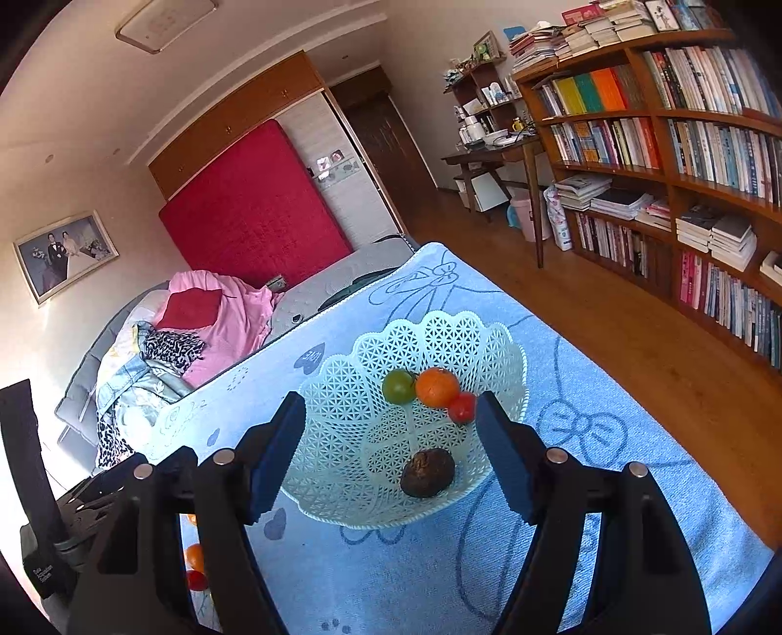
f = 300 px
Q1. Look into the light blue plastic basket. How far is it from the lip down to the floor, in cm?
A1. 5.0 cm

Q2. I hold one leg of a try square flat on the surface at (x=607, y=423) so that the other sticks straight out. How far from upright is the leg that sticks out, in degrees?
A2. 0°

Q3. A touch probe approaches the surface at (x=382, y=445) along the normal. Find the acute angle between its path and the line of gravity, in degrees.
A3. 2°

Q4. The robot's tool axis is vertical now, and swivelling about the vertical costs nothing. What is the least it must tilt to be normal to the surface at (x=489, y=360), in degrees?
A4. 50°

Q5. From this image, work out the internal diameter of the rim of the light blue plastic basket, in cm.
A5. 20.6 cm

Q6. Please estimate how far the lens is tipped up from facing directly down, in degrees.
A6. 63°

